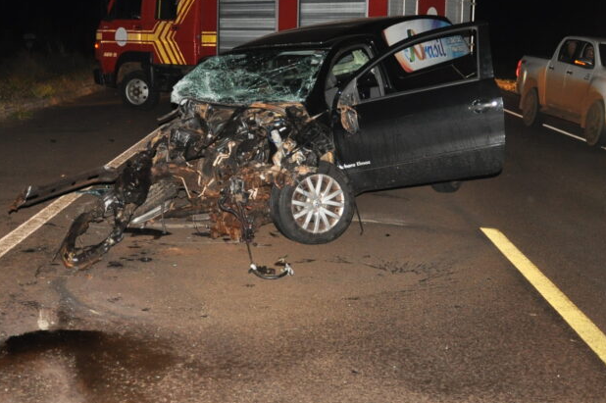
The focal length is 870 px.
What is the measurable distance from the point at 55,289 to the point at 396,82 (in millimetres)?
3722

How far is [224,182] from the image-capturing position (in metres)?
6.95

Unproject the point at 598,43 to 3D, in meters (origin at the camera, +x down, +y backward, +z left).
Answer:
(-2.52, -13.83, -4.70)

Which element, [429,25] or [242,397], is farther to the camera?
[429,25]

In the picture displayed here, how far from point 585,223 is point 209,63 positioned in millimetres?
3918

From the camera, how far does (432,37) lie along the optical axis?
25.0 feet

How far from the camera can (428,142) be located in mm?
7704

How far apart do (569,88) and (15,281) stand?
10.7 metres

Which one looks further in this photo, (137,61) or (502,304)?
(137,61)

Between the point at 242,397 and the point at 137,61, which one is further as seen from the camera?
the point at 137,61

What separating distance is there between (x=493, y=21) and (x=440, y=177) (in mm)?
61784

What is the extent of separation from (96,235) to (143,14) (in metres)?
11.5

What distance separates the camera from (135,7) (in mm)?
18074

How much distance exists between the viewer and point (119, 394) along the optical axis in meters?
4.24

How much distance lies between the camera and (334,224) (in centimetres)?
725

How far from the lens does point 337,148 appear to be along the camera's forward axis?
7.51 metres

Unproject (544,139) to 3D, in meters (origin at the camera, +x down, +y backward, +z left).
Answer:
(-1.03, -14.55, -4.03)

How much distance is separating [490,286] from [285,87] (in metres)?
2.71

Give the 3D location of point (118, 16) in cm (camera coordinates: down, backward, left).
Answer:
(-395, -1829, 394)

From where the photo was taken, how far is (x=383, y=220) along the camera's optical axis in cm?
824

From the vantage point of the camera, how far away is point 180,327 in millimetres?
5210

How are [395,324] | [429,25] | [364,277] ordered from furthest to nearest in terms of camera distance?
[429,25] > [364,277] > [395,324]

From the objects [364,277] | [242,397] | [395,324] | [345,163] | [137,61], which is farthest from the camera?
[137,61]
